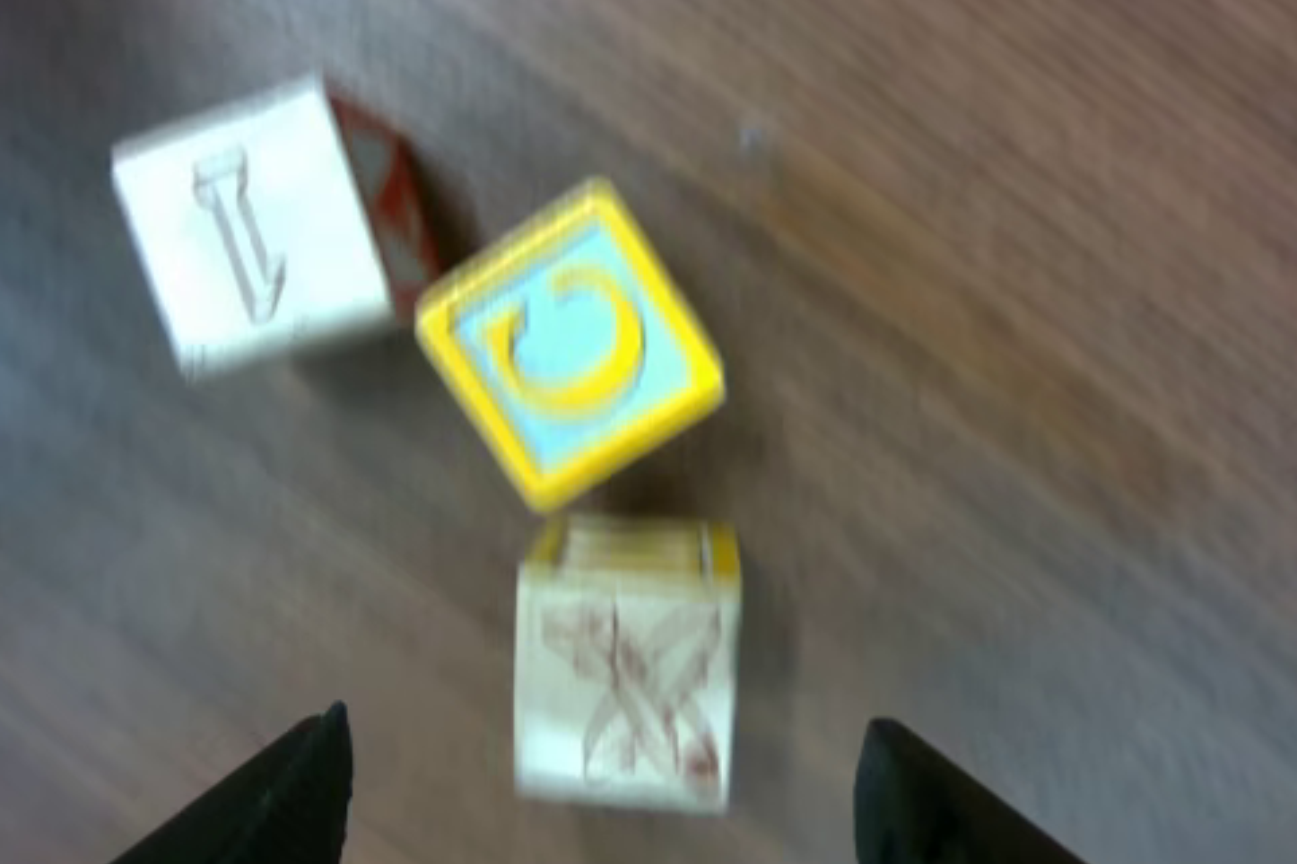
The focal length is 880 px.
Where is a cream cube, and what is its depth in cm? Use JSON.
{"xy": [631, 580], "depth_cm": 11.1}
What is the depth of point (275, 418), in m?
0.143
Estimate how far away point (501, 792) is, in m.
0.151
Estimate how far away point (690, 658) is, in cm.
11.1
